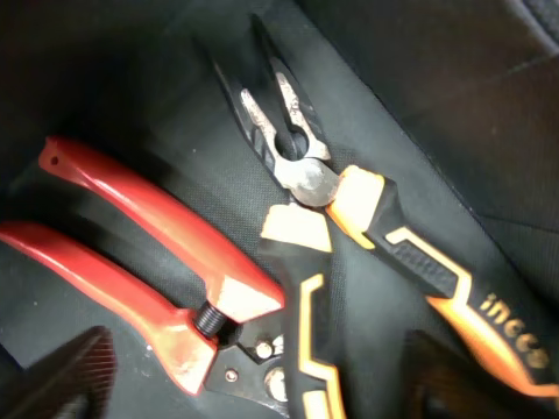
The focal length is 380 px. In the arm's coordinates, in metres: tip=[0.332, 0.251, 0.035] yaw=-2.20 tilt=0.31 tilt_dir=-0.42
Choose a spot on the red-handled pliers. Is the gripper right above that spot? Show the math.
Red-handled pliers: pixel (236, 370)
Going straight down, the gripper lands at: (264, 305)
Offset right in the picture ≈ -0.010 m
Offset up in the picture ≈ -0.024 m
Picture right, in the arm's axes = (cos(yaw), sin(yaw)) = (cos(-2.20), sin(-2.20)) = (-0.589, -0.808)
Picture up, in the arm's axes = (-sin(yaw), cos(yaw)) = (0.808, -0.589)
Move = offset right × picture right + offset up × picture up = -0.010 × (-0.589, -0.808) + (-0.024) × (0.808, -0.589) = (-0.014, 0.022) m
Target = tip + move = (0.332, 0.251) + (-0.014, 0.022) = (0.318, 0.273) m
Distance to move = √((-0.014)² + 0.022²) = 0.026 m
Lined up (within 0.02 m)? 0.026 ≥ 0.02, so no
